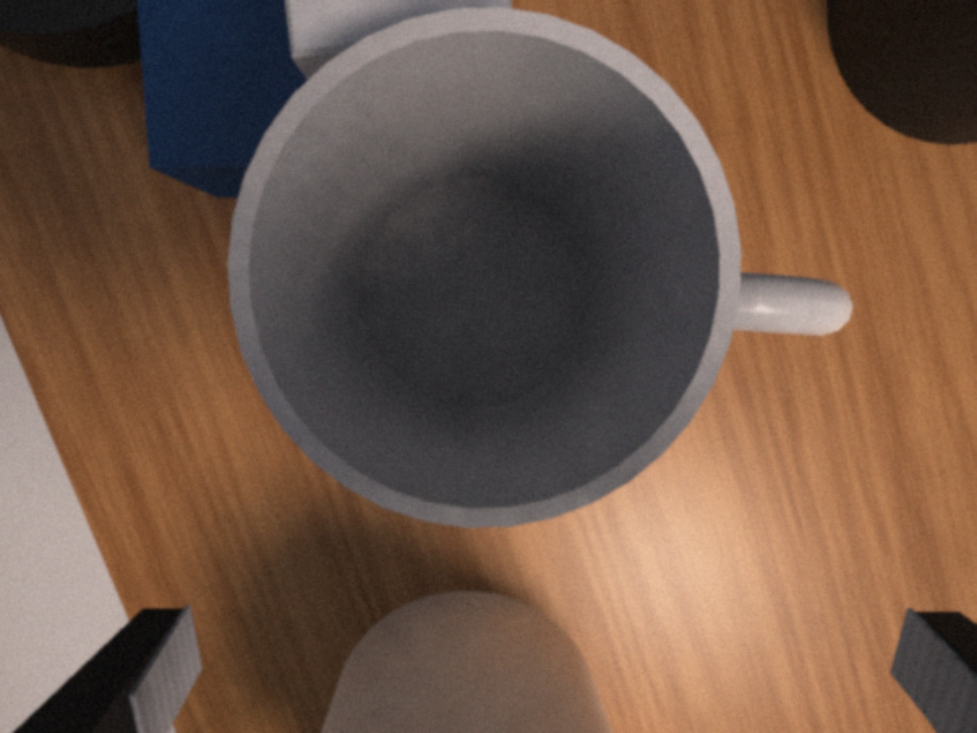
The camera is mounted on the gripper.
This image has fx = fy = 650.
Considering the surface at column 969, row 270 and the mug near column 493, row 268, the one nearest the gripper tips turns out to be the mug near column 493, row 268.
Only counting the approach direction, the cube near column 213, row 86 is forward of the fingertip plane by 3.3 in.
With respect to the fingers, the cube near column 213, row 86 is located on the left.
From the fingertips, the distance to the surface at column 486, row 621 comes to 3.8 in.
